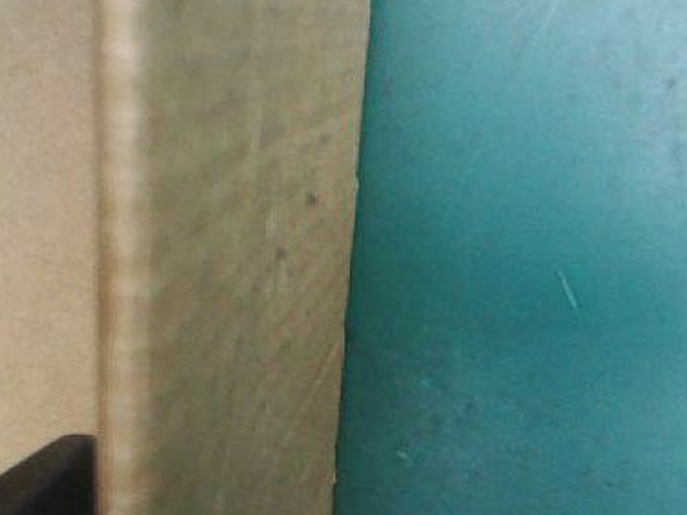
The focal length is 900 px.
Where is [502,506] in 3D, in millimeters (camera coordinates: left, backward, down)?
(-32, -180, 51)

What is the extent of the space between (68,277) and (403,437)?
0.242 feet

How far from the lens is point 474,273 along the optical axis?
17.1 centimetres

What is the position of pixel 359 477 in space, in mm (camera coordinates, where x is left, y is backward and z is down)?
(-3, -184, 45)

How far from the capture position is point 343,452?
18.4cm

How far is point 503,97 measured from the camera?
0.16 meters

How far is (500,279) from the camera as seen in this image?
0.559ft

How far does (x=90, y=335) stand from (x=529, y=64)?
101 mm

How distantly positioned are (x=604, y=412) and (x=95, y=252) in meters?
0.10

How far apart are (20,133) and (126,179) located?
11.7 centimetres

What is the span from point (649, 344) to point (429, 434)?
4.7 centimetres

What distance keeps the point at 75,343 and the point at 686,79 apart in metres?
0.13

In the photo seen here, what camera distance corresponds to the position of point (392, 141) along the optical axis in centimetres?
16.9

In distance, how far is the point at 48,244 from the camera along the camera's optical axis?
18.3 centimetres

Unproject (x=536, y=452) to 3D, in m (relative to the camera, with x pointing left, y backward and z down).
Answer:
(-0.038, -0.176, 0.039)

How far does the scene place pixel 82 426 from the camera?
19.1cm

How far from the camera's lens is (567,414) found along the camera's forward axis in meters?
0.17

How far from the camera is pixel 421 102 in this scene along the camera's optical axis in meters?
0.17
